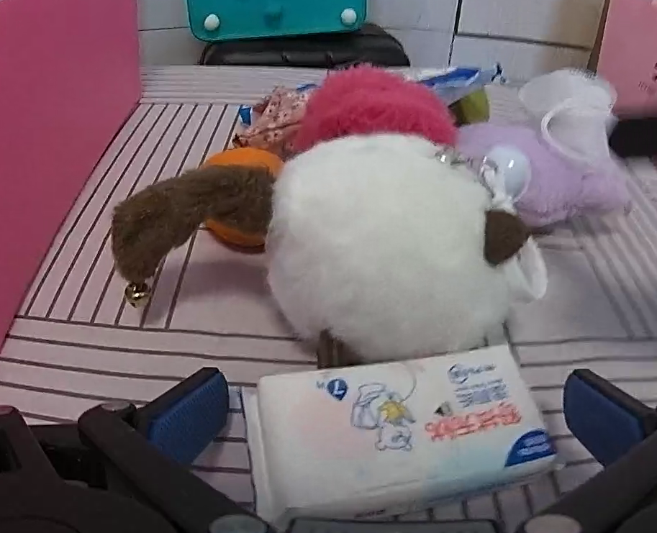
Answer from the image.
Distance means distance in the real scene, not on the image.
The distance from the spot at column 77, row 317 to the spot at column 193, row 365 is 5.3 centimetres.
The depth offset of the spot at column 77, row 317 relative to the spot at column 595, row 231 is -6.4 centimetres.
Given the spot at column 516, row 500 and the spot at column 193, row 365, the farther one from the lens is the spot at column 193, row 365.
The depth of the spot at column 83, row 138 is 24.7 centimetres.
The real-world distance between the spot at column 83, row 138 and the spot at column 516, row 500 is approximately 24.7 centimetres.
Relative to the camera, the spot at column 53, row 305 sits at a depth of 19.2 centimetres.
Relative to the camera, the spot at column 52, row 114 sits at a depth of 20.8 centimetres.
